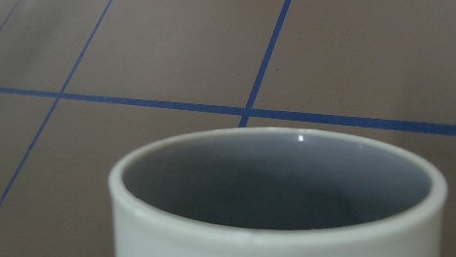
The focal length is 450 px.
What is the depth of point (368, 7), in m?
0.515
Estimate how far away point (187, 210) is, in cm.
14.4
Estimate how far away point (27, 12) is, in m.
1.078
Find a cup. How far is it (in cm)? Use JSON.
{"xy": [276, 234], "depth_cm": 8.7}
